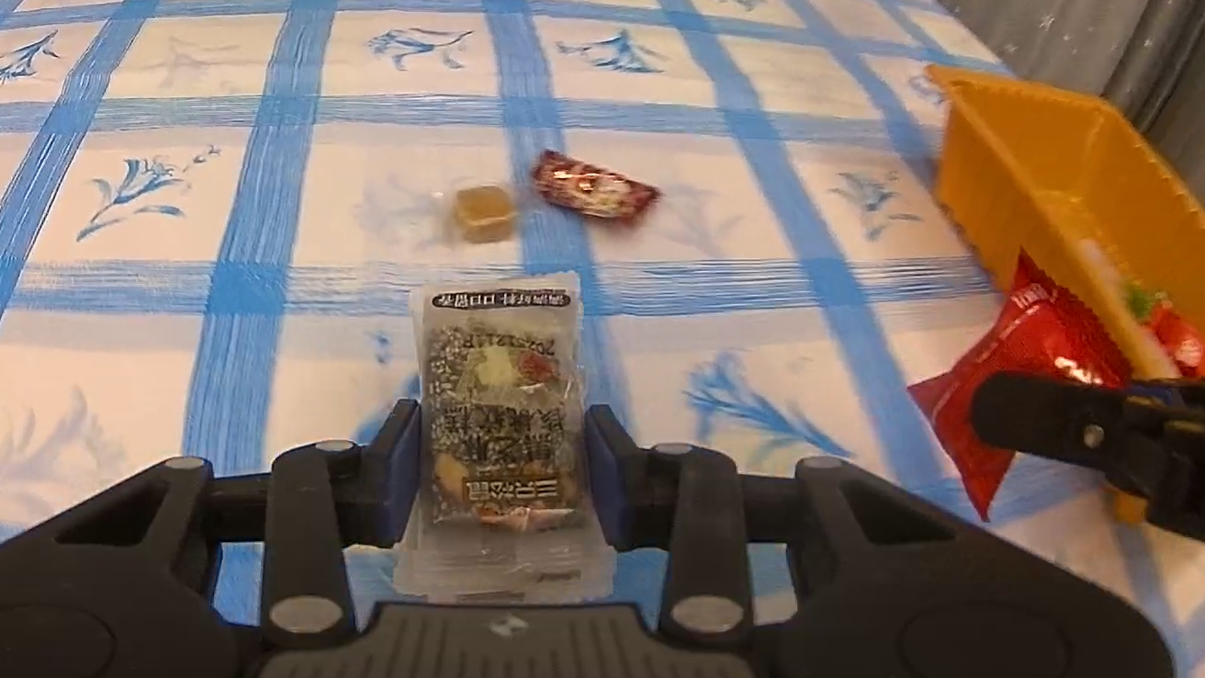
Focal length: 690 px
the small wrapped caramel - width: 0.026 meters
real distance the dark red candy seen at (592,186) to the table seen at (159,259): 0.175 meters
